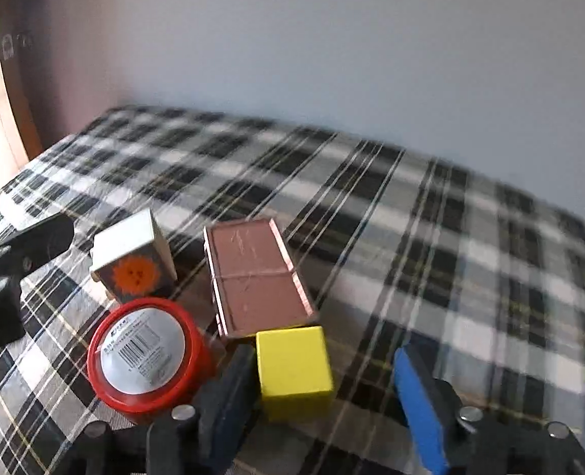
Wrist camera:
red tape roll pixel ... (145, 364)
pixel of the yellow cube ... (293, 374)
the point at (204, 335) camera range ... 0.142 m.
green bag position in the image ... No green bag in view.
